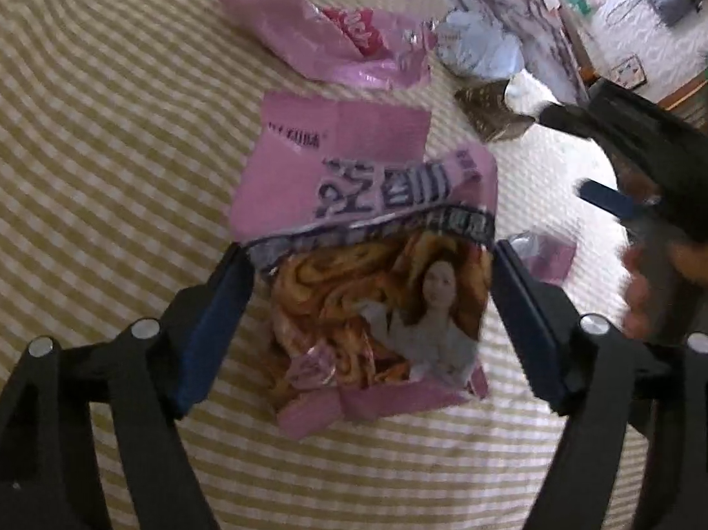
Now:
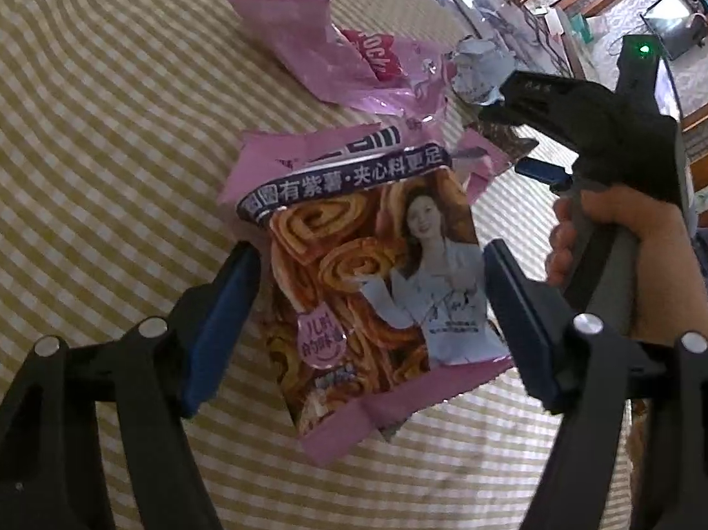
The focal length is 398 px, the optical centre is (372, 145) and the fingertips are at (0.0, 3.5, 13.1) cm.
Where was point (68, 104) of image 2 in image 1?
[63, 98]
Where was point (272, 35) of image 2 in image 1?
[254, 19]
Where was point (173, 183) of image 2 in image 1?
[167, 163]
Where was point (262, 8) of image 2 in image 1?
out of view
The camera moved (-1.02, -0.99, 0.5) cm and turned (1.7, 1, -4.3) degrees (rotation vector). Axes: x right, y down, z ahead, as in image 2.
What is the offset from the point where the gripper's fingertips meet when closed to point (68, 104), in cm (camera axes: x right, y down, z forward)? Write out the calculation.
Match in image 1: (63, 98)
Lens distortion: too large to triangulate
Depth by eye ~ 13.1 cm
Right of the camera ~ -12.8 cm
Down from the camera ~ -1.7 cm
Offset = (right, down, depth) - fingertips = (-12.8, -1.7, 13.1) - (0.0, 3.5, 13.1) = (-12.8, -5.2, 0.0) cm
If I closed now, would that point be between the fingertips? no
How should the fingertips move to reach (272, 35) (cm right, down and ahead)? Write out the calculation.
Match in image 1: (254, 19)
Lens distortion: too large to triangulate
Depth by eye ~ 19.6 cm
Right of the camera ~ -5.1 cm
Down from the camera ~ -5.7 cm
Offset = (right, down, depth) - fingertips = (-5.1, -5.7, 19.6) - (0.0, 3.5, 13.1) = (-5.1, -9.2, 6.5) cm
If I closed now, would that point be between the fingertips? no
